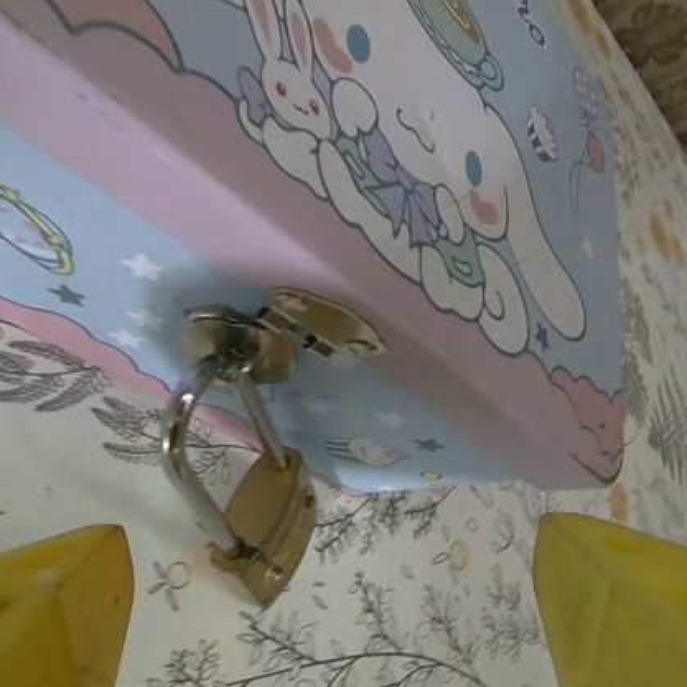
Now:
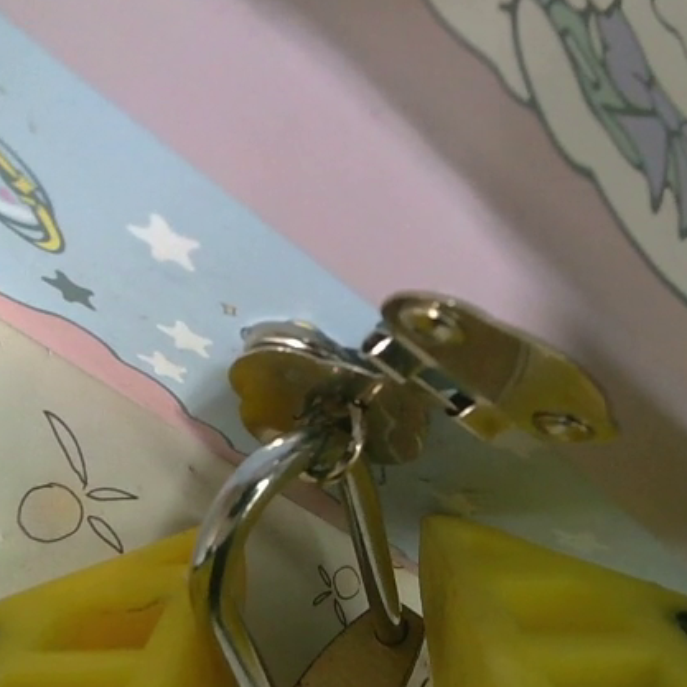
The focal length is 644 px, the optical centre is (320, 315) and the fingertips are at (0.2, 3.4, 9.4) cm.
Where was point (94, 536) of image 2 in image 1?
out of view
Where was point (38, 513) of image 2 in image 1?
out of view
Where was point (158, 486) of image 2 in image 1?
[22, 503]
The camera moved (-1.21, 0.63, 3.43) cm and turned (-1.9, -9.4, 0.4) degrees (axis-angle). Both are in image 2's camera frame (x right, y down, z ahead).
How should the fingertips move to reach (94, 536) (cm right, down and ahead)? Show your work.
In image 1: out of view, so can't triangulate
Depth ≈ 9.0 cm
Right of the camera = (x - centre x) * depth / focal length = (94 - 320) * 9.0 / 644 = -3.2 cm
Down from the camera = (y - centre y) * depth / focal length = (536 - 315) * 9.0 / 644 = 3.1 cm
Offset = (right, down, depth) - fingertips = (-3.2, 3.1, 9.0) - (0.2, 3.4, 9.4) = (-3.4, -0.3, -0.4) cm
Would closing now pinch that exact spot? maybe
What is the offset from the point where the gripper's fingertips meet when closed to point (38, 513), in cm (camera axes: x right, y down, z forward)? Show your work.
In image 1: out of view, so can't triangulate
Depth ≈ 8.7 cm
Right of the camera = (x - centre x) * depth / focal length = (38 - 320) * 8.7 / 644 = -3.8 cm
Down from the camera = (y - centre y) * depth / focal length = (513 - 315) * 8.7 / 644 = 2.7 cm
Offset = (right, down, depth) - fingertips = (-3.8, 2.7, 8.7) - (0.2, 3.4, 9.4) = (-4.0, -0.7, -0.7) cm
Would closing now pinch that exact spot? maybe
